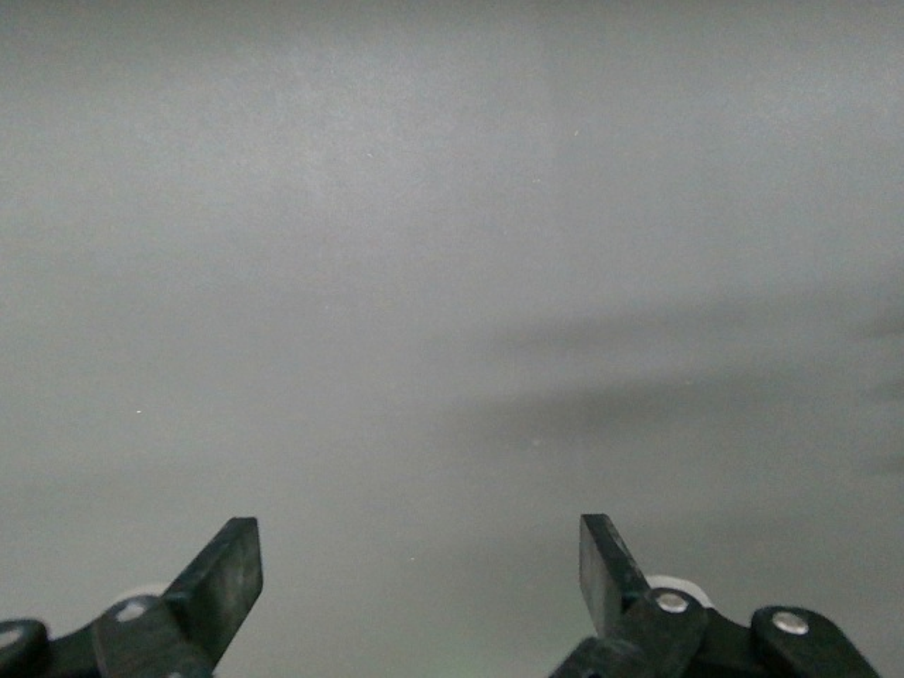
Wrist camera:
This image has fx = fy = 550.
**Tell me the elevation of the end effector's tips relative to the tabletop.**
approx. 36.4 centimetres

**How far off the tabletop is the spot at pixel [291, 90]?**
approx. 0.0 centimetres

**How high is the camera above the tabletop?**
approx. 50.9 centimetres

